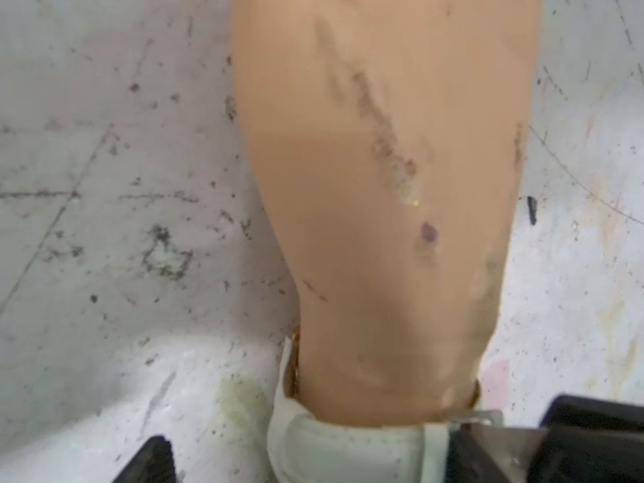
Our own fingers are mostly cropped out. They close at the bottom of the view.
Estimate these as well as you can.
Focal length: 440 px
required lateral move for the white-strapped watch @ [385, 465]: Right.
